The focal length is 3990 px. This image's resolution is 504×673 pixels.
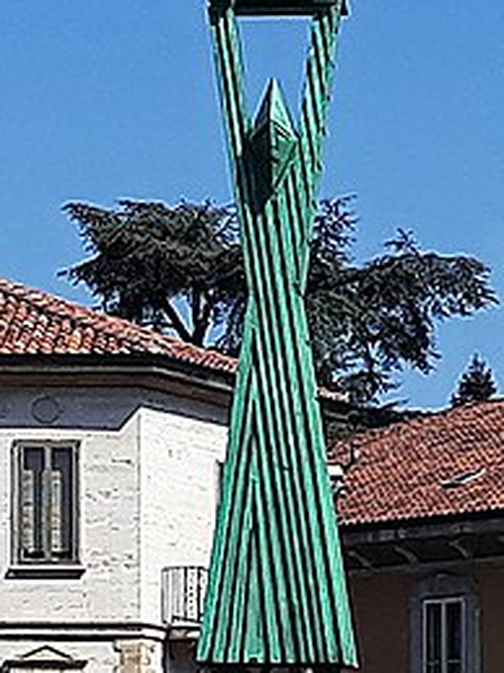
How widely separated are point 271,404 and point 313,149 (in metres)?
2.87

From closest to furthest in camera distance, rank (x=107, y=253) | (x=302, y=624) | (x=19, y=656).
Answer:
(x=302, y=624), (x=19, y=656), (x=107, y=253)

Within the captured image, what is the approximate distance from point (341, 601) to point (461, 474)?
22.1 meters

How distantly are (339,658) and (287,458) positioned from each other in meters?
2.34

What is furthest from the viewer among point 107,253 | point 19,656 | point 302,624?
point 107,253

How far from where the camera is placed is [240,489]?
44375 millimetres

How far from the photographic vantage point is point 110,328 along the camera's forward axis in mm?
60184

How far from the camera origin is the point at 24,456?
59.0m

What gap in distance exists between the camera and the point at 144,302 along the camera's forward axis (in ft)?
254

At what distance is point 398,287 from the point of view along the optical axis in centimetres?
7763

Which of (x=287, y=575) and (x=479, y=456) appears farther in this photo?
(x=479, y=456)

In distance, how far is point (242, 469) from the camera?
146 ft

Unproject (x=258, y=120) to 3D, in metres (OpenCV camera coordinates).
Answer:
(0.07, -2.38, 44.27)

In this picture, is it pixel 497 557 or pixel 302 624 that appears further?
pixel 497 557

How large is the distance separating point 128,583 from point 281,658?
1530 centimetres

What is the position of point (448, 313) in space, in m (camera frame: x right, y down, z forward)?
(3.83, -0.46, 77.98)

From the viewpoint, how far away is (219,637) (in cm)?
4366

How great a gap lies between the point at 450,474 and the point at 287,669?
22.6 m

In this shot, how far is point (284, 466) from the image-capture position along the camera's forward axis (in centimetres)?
4444

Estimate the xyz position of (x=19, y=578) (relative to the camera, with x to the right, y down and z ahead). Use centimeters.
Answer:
(-342, 355, 5865)

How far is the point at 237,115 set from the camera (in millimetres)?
44369

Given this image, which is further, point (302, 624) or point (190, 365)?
point (190, 365)

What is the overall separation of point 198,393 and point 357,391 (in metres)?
17.6
